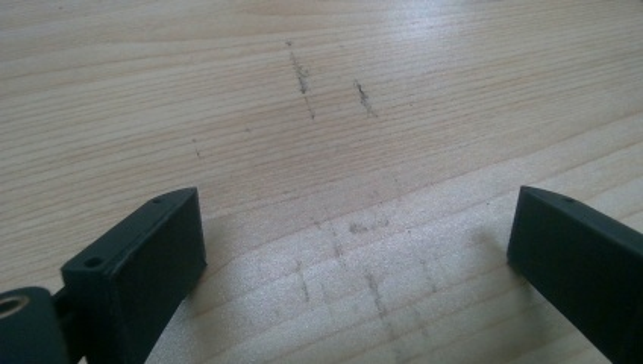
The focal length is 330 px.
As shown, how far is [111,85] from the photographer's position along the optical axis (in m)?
0.129

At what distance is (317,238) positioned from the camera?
10.1cm

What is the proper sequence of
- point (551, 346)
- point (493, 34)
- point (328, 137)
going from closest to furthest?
point (551, 346), point (328, 137), point (493, 34)

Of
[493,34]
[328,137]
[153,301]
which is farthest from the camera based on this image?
[493,34]

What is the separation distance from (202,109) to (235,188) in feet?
0.120

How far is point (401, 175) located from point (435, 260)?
0.030 metres

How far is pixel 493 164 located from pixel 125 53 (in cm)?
15.1

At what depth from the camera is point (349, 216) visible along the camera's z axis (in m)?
0.104

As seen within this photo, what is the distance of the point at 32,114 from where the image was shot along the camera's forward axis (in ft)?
0.403

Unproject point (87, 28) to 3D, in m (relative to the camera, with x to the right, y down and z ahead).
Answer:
(-0.103, -0.068, 0.144)

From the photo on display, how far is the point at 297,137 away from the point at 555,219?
7.9 centimetres

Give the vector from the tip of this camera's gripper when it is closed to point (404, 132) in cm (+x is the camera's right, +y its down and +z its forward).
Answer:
(1.9, -2.4, 0.6)

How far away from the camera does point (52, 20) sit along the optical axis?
146mm

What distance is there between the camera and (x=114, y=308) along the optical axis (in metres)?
0.054

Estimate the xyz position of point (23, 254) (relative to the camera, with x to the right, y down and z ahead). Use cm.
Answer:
(-9.1, 2.2, 9.9)

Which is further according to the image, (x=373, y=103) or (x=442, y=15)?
(x=442, y=15)

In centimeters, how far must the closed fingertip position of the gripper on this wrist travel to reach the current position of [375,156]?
1.7

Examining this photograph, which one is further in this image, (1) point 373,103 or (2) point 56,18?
(2) point 56,18

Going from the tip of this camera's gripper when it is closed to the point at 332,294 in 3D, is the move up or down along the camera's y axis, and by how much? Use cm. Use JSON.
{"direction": "down", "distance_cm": 2.6}

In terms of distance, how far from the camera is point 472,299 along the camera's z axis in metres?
0.093

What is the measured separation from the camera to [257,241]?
10.1cm

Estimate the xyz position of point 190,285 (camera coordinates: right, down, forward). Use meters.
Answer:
(-0.031, 0.025, 0.079)

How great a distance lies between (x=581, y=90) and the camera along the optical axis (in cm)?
12.6

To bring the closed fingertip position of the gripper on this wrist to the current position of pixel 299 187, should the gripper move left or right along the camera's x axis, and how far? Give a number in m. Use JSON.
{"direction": "left", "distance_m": 0.018}

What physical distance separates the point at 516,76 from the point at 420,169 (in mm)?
60

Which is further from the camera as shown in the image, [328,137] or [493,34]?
[493,34]

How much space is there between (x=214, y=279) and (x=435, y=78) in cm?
10.9
